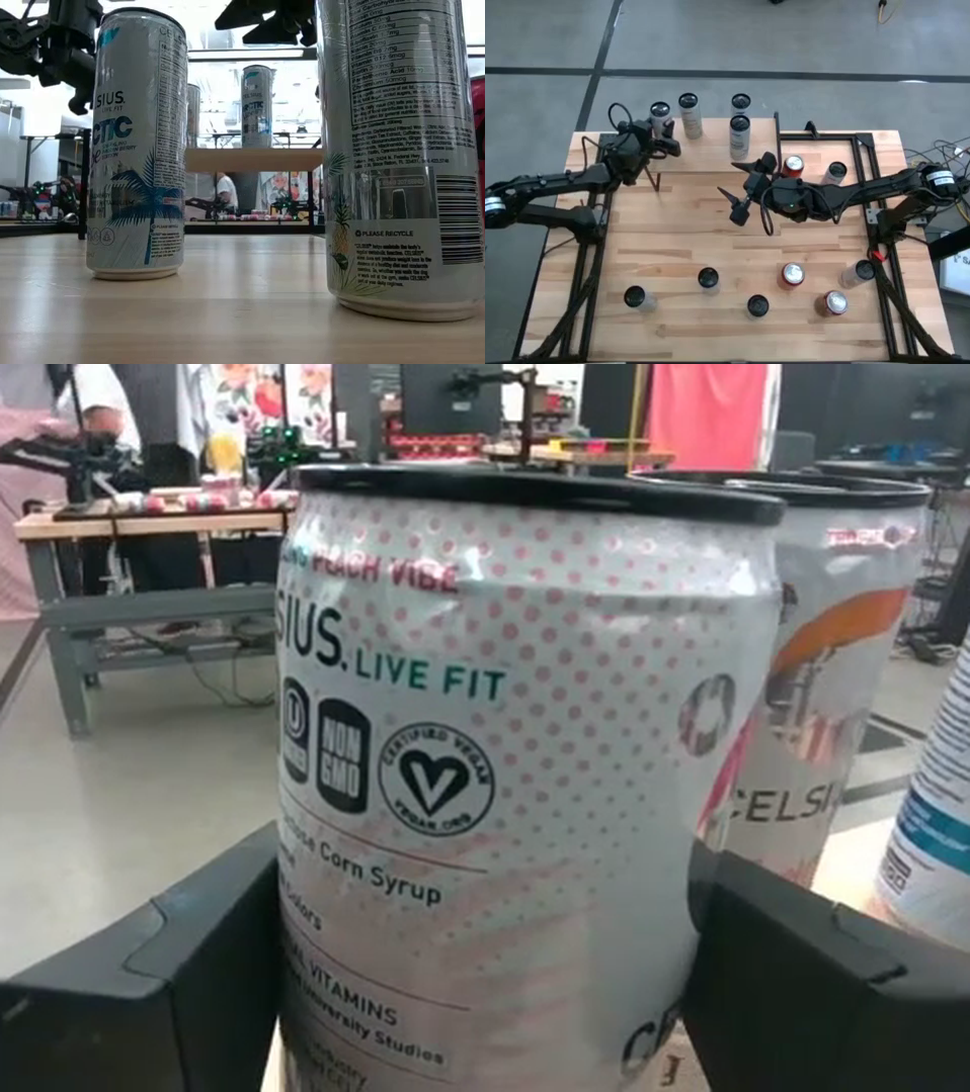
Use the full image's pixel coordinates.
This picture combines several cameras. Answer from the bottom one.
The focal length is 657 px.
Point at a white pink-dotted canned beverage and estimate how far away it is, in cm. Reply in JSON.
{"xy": [490, 728], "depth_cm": 5.3}
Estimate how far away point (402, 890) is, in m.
0.060
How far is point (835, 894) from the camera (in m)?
0.255
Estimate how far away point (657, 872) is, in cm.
6.1
